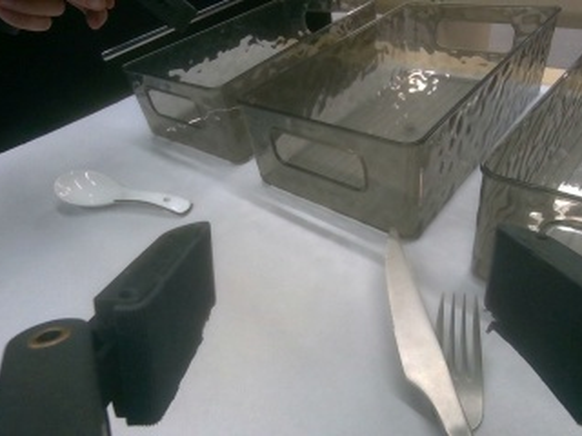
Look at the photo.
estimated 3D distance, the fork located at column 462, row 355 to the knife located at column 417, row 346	2.7 centimetres
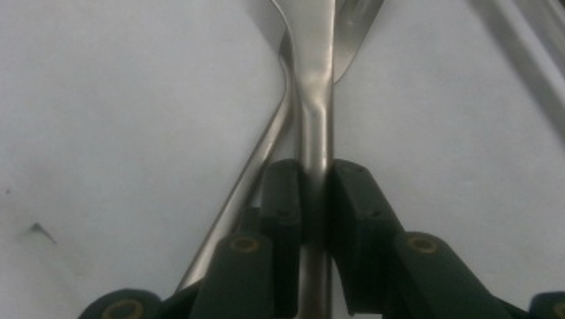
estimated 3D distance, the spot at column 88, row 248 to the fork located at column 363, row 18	11.7 centimetres
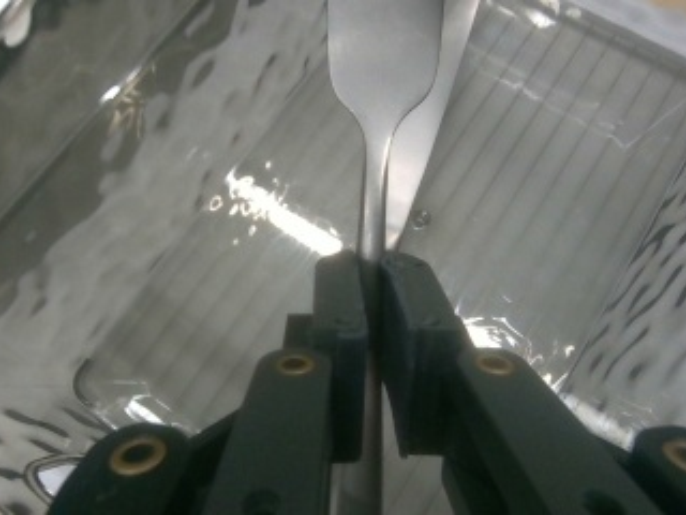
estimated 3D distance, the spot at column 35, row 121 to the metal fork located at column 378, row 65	11.5 centimetres
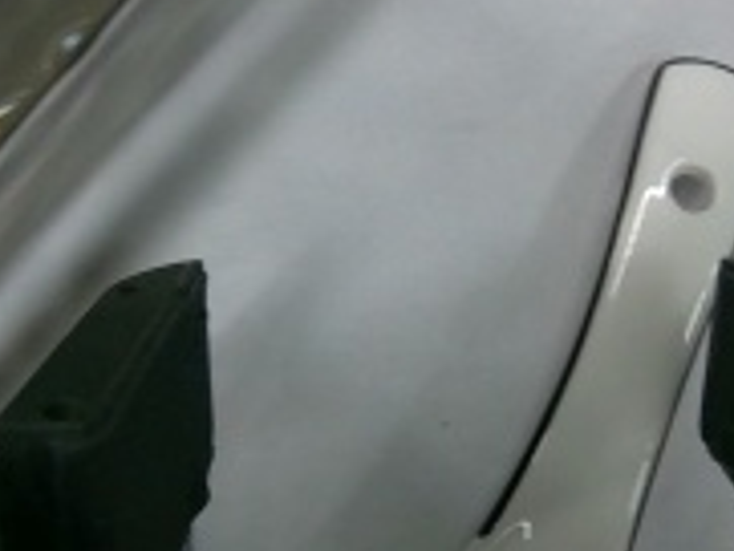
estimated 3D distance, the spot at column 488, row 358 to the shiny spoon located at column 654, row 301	2.4 centimetres
